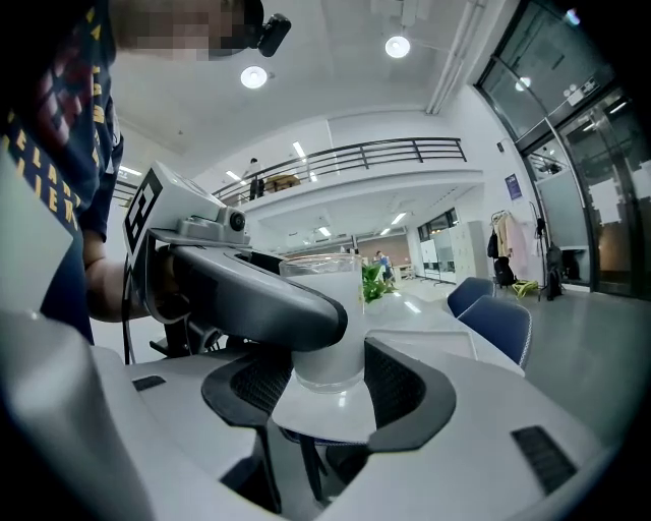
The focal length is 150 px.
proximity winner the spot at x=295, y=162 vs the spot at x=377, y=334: the spot at x=377, y=334
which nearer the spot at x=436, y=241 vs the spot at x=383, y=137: the spot at x=383, y=137
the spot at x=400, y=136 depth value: 2.99 meters
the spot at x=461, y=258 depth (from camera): 3.39 meters
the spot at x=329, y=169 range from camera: 3.24 meters
